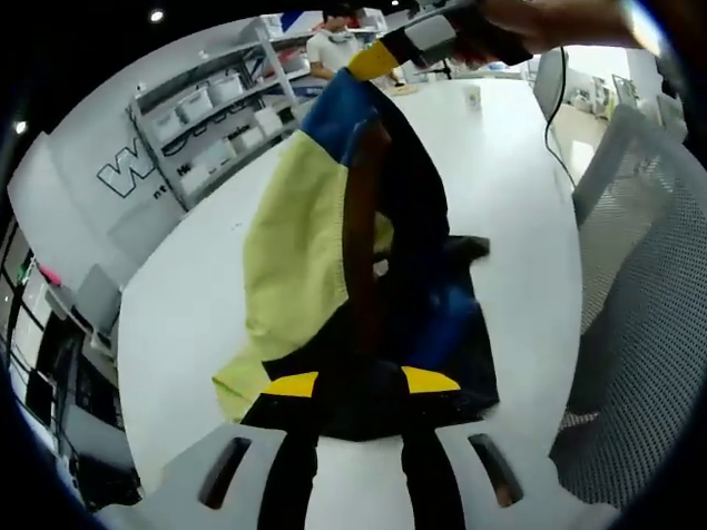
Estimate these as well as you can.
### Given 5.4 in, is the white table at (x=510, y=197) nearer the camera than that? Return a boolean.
false

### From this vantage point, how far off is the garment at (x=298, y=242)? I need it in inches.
~5.8 in

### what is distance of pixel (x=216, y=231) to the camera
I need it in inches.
~20.3 in

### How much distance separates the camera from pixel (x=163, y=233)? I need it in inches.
~73.9 in

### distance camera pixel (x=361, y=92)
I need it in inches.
~5.3 in

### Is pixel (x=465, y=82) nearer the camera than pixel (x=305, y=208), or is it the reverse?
pixel (x=305, y=208)

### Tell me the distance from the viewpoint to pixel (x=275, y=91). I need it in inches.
~94.0 in

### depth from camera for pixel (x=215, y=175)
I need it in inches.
~68.7 in

